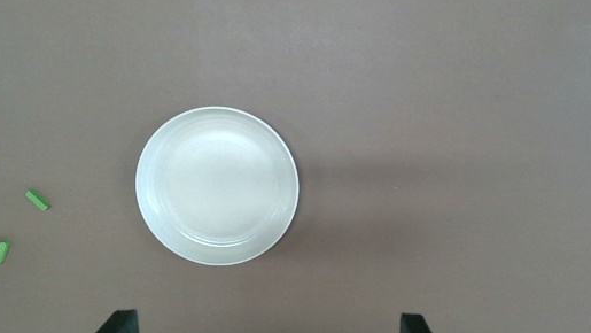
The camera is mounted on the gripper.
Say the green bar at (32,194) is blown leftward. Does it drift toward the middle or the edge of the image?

The edge.

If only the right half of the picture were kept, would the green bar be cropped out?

Yes.

